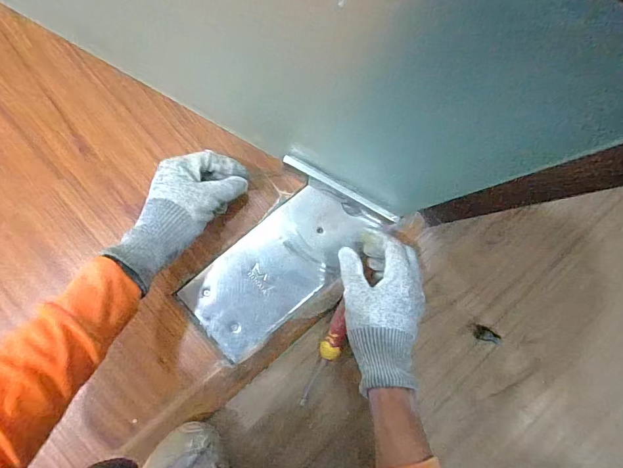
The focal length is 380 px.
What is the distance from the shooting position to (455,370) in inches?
20.96

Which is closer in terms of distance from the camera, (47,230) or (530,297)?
(47,230)

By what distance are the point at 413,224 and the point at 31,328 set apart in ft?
1.451

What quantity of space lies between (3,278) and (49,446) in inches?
8.22

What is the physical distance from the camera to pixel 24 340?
0.976 feet

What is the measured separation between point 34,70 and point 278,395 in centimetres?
53.0

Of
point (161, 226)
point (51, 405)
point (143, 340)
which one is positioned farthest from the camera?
point (143, 340)

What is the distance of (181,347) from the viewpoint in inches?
19.10

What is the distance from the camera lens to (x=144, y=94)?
50.8cm

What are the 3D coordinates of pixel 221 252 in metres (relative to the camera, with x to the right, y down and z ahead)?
(-0.117, 0.024, 0.498)

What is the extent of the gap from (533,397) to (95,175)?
678 mm

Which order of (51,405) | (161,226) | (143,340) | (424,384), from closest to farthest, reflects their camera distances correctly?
(51,405) → (161,226) → (143,340) → (424,384)

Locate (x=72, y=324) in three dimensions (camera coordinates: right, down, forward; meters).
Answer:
(-0.196, 0.074, 0.313)

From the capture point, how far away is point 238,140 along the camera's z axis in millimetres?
521

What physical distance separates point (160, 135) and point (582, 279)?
0.651 metres

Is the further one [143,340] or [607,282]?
[607,282]

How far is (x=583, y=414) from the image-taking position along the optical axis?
0.549m

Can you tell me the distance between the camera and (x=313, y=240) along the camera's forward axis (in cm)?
51.7

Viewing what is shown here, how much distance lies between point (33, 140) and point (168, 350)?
0.319 metres

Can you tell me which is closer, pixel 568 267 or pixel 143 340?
pixel 143 340

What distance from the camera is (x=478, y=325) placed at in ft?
1.796

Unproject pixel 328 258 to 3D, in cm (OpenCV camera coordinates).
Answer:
(2.4, 3.3, 51.6)

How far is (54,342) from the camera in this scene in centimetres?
30.2
